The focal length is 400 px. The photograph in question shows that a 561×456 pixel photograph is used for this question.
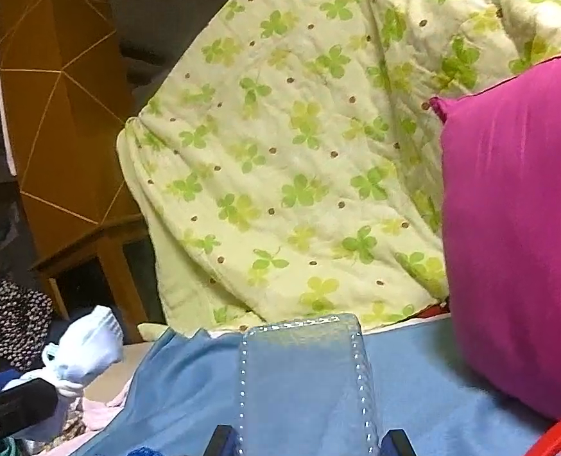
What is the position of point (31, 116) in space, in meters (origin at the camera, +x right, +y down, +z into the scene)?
(-0.894, -0.468, 1.203)

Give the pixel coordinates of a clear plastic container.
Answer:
(306, 431)

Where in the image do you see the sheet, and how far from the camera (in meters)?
(434, 393), 0.446 meters

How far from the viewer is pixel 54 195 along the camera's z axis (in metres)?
1.21

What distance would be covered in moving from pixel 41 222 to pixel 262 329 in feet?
4.57

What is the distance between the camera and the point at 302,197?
1089 mm

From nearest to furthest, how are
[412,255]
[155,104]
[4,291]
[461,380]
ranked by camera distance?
[461,380] → [412,255] → [4,291] → [155,104]

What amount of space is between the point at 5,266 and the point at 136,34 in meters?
2.88

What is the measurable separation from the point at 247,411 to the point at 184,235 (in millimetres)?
1030

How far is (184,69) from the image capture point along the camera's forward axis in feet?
4.11

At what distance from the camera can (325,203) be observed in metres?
1.06

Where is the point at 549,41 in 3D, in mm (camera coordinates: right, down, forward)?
(353, -291, 413)

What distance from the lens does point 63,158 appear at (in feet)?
3.86

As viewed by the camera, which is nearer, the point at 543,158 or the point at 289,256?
the point at 543,158

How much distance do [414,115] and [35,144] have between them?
1220 mm

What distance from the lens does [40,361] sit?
2.870ft

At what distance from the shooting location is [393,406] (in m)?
0.45

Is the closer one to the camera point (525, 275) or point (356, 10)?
point (525, 275)

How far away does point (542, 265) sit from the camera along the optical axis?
268 mm
